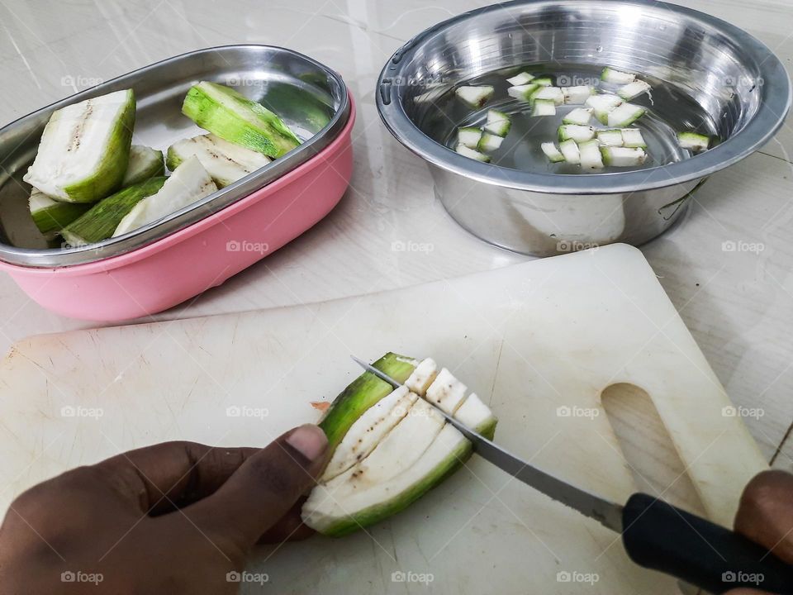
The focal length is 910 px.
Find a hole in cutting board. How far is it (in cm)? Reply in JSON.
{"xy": [648, 447], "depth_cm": 40.4}
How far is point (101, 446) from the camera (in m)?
0.419
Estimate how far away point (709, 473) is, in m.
0.380
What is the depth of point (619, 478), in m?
0.386
